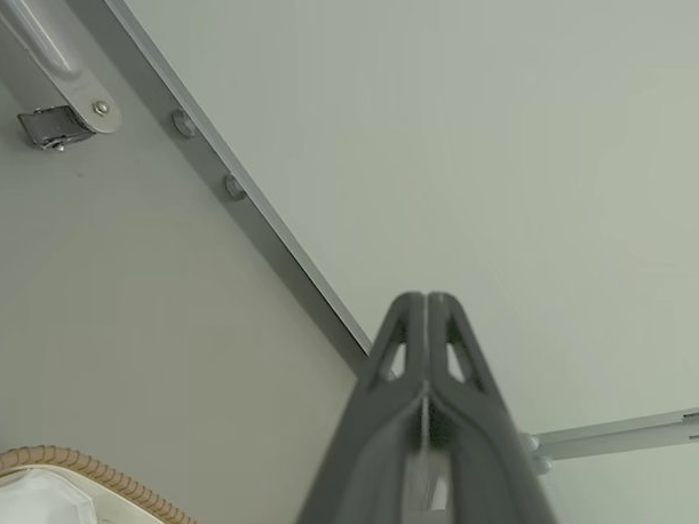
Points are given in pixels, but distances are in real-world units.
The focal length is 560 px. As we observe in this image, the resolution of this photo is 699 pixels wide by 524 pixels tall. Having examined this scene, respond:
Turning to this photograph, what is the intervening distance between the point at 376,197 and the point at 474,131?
0.146 m

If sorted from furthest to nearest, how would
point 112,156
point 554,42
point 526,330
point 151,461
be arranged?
point 526,330
point 112,156
point 151,461
point 554,42

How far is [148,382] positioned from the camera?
0.606m

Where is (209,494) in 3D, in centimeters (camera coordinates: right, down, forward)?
(-15.1, 25.6, 62.3)

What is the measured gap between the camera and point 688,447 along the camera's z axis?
797 millimetres

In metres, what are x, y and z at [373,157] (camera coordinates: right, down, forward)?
(0.031, -0.120, 0.644)

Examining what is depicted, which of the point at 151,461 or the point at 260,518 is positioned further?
the point at 260,518

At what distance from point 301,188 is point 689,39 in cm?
44.1

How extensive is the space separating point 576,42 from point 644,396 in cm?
51.7

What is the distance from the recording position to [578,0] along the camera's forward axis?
1.595 feet

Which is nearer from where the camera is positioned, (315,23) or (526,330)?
(315,23)

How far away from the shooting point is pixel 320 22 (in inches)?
22.39

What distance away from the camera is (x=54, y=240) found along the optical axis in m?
0.567

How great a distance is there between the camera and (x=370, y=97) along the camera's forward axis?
60.2 centimetres

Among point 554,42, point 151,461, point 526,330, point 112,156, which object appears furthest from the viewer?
point 526,330

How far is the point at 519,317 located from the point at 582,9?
0.388 m

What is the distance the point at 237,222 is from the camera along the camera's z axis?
31.27 inches

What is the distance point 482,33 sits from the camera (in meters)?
0.528

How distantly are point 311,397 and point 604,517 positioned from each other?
1.969ft

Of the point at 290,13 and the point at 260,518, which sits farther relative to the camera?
the point at 260,518

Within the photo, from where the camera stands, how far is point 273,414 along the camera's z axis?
741 millimetres

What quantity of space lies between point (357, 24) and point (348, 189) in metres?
0.192

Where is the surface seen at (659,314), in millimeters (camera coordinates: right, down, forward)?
(394, 65, 664)
